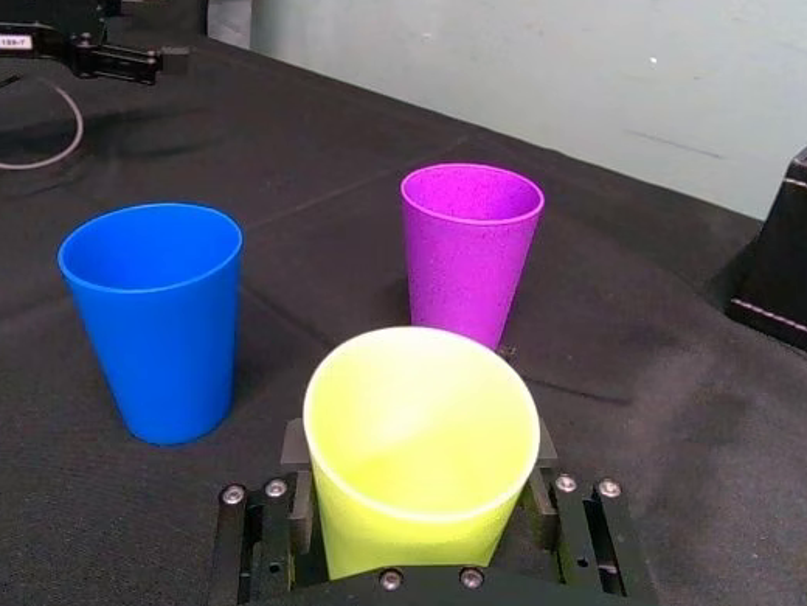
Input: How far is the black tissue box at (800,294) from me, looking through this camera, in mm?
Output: 314 millimetres
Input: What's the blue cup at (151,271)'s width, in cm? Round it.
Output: 5 centimetres
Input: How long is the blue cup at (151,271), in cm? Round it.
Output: 9 centimetres
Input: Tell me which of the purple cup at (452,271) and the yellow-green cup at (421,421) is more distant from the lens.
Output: the purple cup
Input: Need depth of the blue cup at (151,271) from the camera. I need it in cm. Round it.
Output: 26 centimetres
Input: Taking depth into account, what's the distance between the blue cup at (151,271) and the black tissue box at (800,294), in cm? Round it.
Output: 32 centimetres
